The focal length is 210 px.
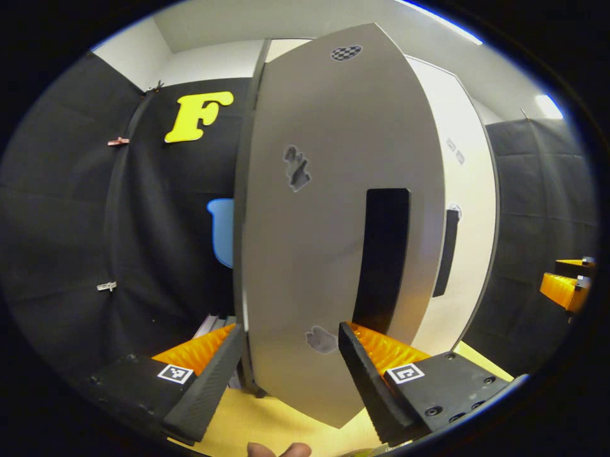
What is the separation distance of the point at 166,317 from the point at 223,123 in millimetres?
974

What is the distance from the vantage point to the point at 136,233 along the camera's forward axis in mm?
603

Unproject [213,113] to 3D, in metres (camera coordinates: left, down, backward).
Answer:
(0.391, -0.581, -0.698)

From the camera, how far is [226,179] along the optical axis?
71.6 centimetres

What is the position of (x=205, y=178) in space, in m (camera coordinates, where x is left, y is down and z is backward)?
(0.381, -0.221, -0.696)

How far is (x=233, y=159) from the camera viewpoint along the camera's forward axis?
72.3 centimetres

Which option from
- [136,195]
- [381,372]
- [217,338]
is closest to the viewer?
[381,372]

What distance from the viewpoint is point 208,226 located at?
69.9 cm

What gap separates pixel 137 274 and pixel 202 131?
73.2cm

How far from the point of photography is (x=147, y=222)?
2.044 ft

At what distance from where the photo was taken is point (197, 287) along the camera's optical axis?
0.684 metres

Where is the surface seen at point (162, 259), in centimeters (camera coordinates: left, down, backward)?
(55.3, 13.5, -64.2)

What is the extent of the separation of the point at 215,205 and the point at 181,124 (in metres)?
0.477

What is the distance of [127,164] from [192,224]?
0.451m

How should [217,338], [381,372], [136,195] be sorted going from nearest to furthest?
[381,372] → [217,338] → [136,195]

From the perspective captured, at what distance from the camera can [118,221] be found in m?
0.559

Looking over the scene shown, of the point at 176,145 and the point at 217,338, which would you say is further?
the point at 176,145

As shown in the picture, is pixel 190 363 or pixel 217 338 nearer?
pixel 190 363

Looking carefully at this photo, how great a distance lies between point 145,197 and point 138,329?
0.662m

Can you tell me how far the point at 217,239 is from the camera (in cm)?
69.9

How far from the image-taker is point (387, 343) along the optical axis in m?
0.102

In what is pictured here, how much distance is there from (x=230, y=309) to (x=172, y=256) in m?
0.333

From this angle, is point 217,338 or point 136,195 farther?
point 136,195
